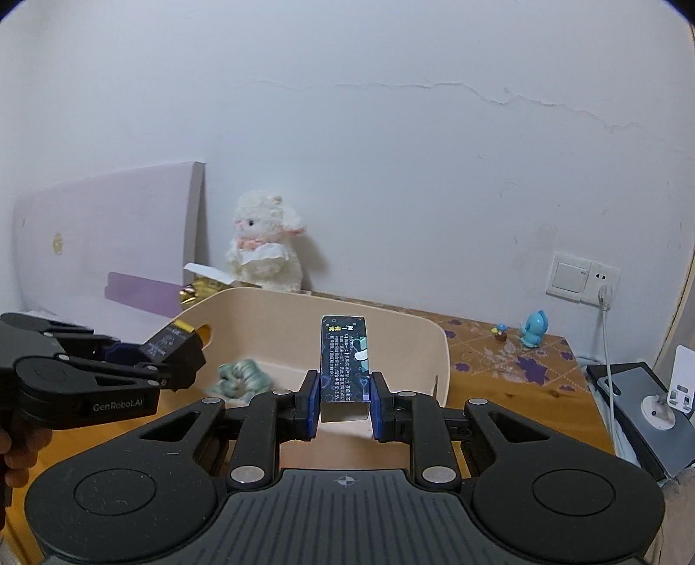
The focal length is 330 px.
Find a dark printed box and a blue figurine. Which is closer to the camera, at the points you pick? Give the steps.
Dark printed box: pixel (343, 334), depth ~ 15.2 cm
Blue figurine: pixel (534, 330), depth ~ 54.3 cm
Depths: 15.2 < 54.3
Closer to the camera: dark printed box
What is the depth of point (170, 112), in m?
0.65
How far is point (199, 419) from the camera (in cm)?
7.7
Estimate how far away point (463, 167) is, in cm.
54.3
